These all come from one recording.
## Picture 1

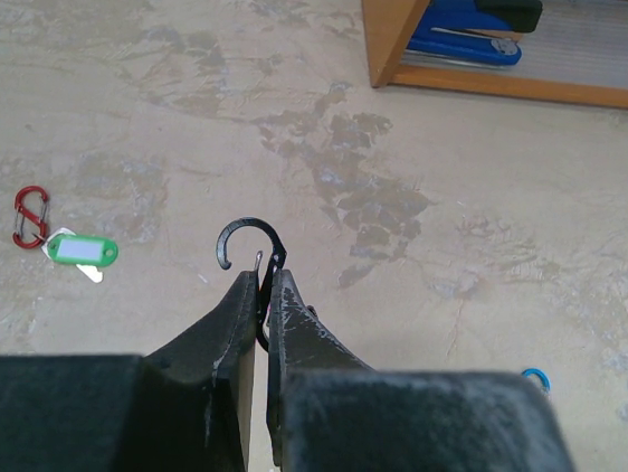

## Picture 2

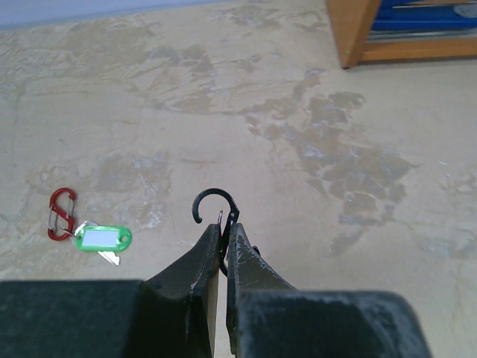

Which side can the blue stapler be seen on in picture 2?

right

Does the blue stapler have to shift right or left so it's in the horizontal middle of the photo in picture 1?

left

